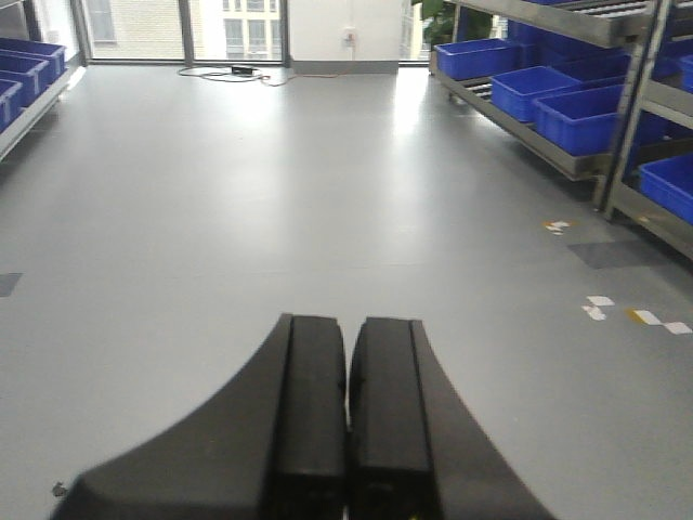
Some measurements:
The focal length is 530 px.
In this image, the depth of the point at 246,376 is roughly 0.1 m.
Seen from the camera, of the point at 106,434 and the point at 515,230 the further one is the point at 515,230.
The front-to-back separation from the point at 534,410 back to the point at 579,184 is 1.2 m.
